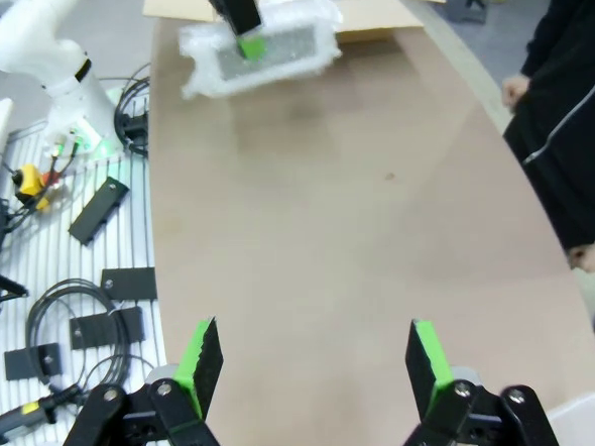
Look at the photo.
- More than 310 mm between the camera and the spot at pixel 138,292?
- yes
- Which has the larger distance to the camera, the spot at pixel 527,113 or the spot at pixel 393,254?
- the spot at pixel 527,113
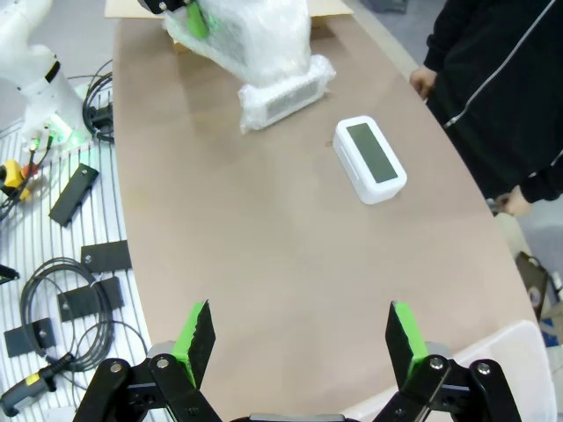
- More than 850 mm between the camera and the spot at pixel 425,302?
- no
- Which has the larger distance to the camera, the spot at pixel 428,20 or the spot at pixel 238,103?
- the spot at pixel 428,20
